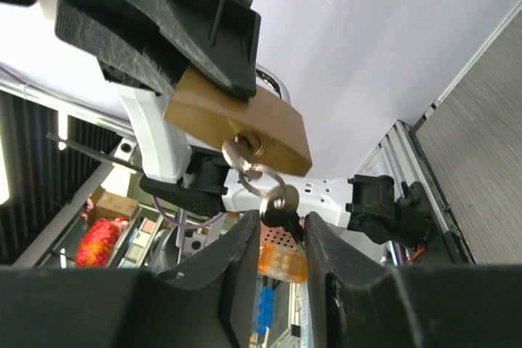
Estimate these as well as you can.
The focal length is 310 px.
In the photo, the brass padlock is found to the left of the gripper.
